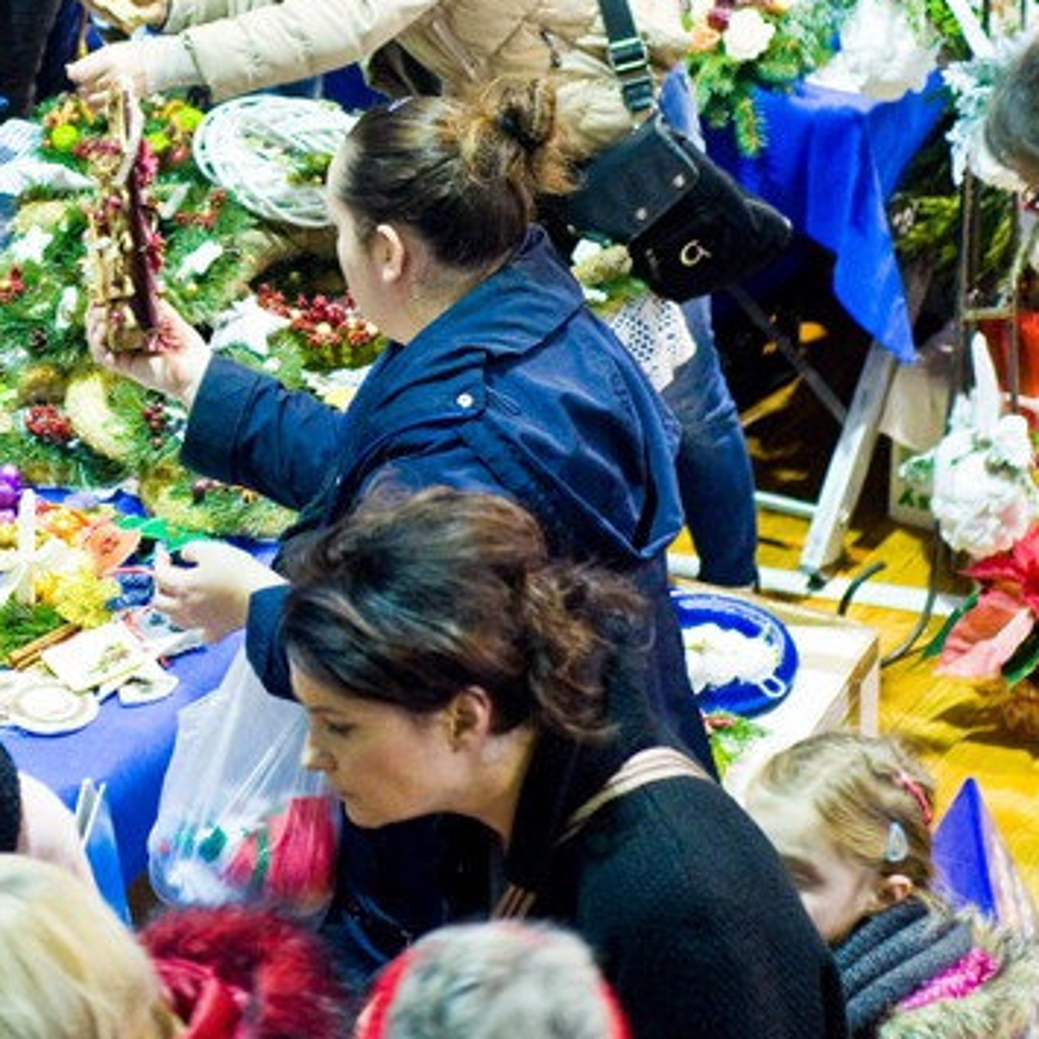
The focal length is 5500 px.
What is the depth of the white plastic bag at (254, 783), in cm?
608.2
